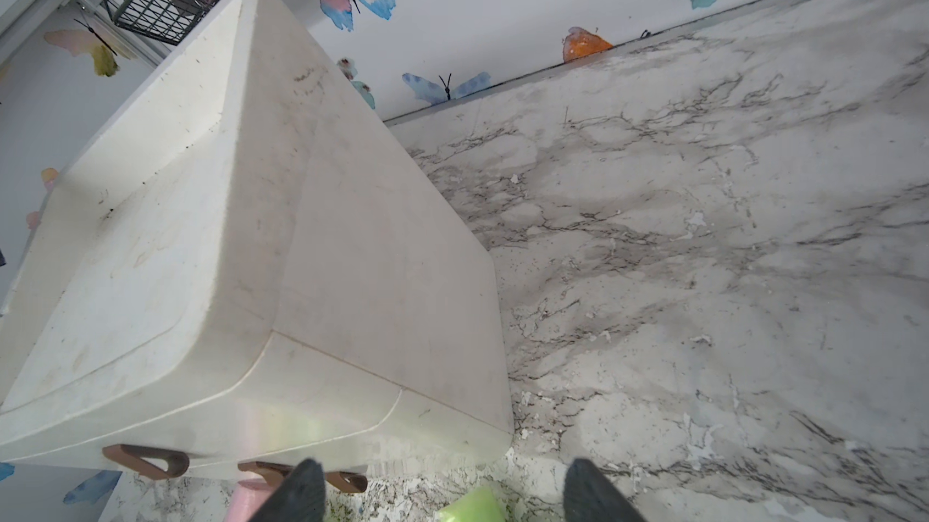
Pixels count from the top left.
Question: How big is the gap between the gripper tips and the pink roll seen at <252, 493>? Tell me briefly.
Answer: Around 0.361m, I'd say.

